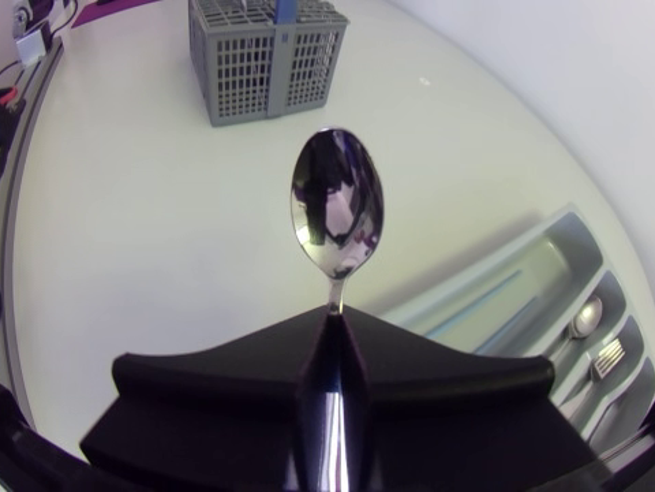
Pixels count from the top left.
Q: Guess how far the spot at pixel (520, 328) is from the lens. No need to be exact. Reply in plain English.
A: About 10 in from the camera.
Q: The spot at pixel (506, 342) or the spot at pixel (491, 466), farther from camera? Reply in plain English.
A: The spot at pixel (506, 342), it's more distant.
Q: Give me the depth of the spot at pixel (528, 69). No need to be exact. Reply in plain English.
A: Around 19 in.
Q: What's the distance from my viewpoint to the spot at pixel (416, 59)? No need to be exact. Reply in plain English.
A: 20 in.
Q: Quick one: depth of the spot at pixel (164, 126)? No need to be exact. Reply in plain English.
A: The depth is 12 in.
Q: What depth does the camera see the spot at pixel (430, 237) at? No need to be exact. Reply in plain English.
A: Roughly 11 in from the viewpoint.
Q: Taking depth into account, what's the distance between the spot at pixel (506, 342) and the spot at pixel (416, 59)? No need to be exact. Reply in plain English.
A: ~20 in
